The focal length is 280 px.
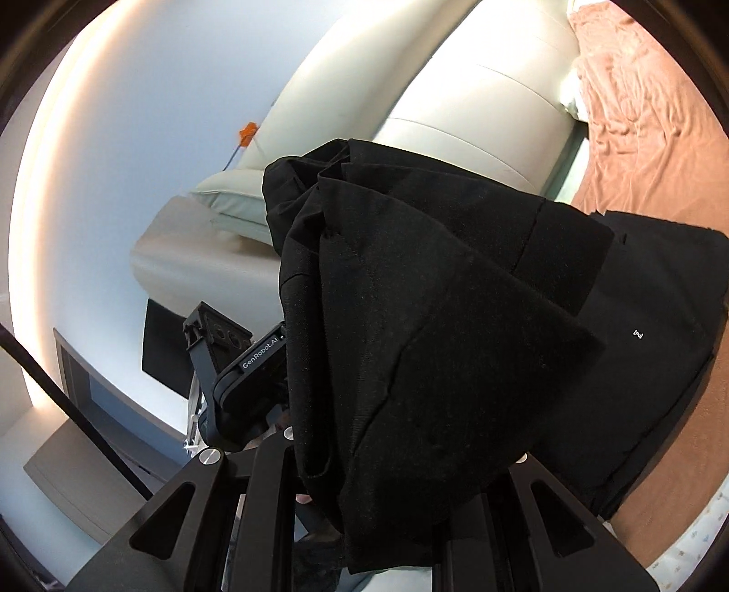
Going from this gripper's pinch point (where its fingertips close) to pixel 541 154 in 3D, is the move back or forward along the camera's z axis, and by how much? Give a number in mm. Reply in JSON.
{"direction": "forward", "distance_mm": 310}

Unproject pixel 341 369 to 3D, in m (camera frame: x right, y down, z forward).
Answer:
(-0.005, 0.016, 0.080)

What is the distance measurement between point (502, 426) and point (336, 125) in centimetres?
70.4

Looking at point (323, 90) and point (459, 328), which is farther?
point (323, 90)

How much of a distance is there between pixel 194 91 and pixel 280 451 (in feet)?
3.422

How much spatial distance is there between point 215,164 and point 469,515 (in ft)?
3.159

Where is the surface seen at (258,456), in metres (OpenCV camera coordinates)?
(-0.030, 0.044, 0.076)

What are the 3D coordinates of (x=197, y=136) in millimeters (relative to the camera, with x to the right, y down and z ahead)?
(-510, -547, 684)

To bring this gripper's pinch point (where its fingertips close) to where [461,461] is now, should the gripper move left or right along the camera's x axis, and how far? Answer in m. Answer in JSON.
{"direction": "right", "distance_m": 0.021}

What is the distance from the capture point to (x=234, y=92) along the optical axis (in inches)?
24.68

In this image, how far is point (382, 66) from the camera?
513 mm

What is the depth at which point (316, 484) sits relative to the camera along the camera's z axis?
0.231ft

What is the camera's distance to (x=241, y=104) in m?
0.647

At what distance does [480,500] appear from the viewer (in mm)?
57

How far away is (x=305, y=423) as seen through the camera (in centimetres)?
7.6

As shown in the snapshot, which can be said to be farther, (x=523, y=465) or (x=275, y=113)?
(x=275, y=113)

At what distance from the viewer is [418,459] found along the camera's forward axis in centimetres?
5.8

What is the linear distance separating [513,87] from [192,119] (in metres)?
0.913

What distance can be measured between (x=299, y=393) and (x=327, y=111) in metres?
0.691

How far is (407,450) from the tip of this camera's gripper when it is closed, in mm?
70

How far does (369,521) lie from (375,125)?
2.361 ft

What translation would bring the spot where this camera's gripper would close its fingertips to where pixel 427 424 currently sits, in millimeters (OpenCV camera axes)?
(14, -11, -70)

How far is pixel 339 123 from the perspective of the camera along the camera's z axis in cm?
57.7

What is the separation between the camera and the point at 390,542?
6.0 centimetres
